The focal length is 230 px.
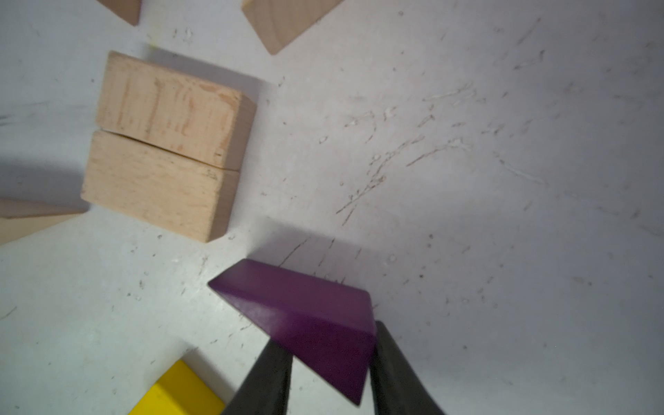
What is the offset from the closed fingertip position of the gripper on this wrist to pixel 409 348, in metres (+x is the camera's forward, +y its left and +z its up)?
(0.008, -0.036, -0.009)

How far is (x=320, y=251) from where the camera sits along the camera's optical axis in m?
0.105

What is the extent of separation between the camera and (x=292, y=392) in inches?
4.33

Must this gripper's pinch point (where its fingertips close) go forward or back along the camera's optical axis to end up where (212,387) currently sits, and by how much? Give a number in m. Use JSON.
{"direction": "forward", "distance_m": 0.019}

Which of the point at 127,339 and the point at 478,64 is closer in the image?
the point at 478,64

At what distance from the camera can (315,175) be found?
104mm

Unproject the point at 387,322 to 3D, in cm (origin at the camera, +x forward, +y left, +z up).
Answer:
(10.4, -2.7, -4.9)

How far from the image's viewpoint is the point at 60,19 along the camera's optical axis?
11.2 centimetres

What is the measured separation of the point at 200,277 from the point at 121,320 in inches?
1.89

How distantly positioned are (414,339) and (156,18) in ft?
0.588

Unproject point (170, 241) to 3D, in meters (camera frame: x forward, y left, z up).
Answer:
(0.112, 0.076, -0.017)

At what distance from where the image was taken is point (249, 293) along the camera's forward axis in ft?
0.253

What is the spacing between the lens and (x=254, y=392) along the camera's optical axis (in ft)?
0.203

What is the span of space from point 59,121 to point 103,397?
132 mm

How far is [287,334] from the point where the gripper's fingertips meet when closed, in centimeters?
2.7

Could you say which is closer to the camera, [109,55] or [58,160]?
[109,55]

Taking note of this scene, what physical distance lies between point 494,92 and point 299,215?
0.308 ft

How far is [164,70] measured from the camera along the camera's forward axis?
0.093 meters

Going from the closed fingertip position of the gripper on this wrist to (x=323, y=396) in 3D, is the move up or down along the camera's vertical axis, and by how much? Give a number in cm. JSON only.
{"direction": "down", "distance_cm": 3.3}

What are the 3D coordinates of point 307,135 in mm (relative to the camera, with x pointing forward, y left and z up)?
(103, 9, 28)

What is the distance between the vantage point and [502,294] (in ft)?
0.324

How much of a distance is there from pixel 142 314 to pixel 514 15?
20.7 cm

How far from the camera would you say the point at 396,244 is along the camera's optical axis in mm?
102
